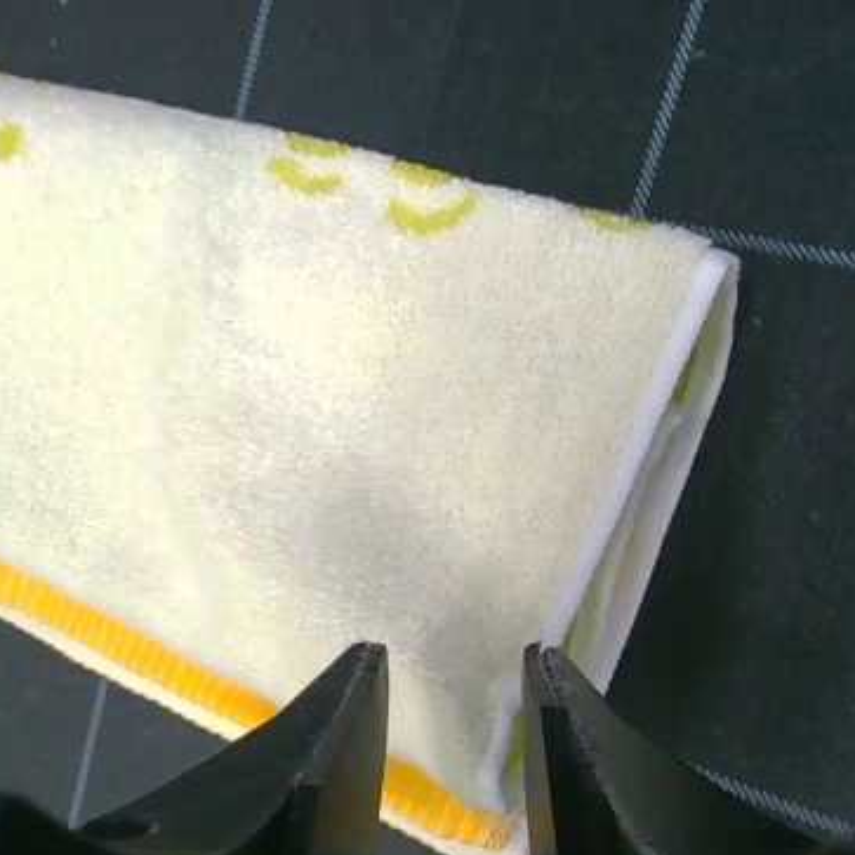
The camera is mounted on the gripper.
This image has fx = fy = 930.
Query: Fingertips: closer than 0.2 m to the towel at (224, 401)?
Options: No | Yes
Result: Yes
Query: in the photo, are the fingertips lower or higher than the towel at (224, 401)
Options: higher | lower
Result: lower
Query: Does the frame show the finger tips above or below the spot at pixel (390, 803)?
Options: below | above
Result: above
